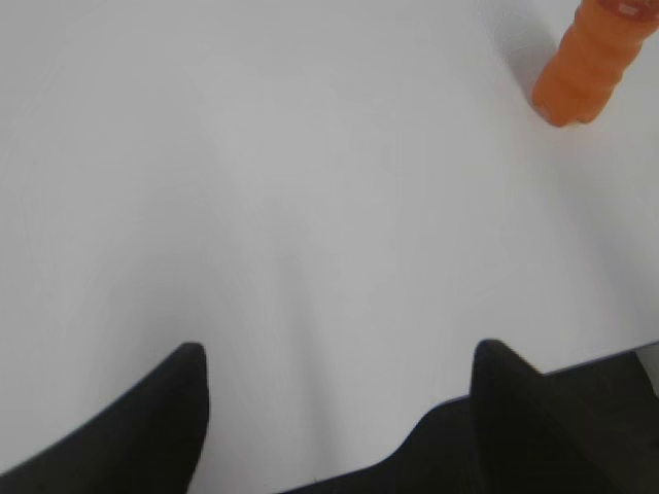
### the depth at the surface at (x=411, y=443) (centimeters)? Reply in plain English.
The surface at (x=411, y=443) is at a depth of 31.1 cm.

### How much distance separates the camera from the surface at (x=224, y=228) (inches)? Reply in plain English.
The distance from the camera to the surface at (x=224, y=228) is 15.2 in.

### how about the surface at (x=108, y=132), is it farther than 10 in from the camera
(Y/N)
Y.

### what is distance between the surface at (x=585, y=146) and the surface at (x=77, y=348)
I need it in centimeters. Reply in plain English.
Measured point to point, the surface at (x=585, y=146) and the surface at (x=77, y=348) are 41.9 cm apart.

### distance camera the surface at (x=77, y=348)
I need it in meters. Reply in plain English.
The depth of the surface at (x=77, y=348) is 0.341 m.

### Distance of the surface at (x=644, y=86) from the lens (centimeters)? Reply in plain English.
From where the picture was taken, the surface at (x=644, y=86) is about 46.2 cm away.

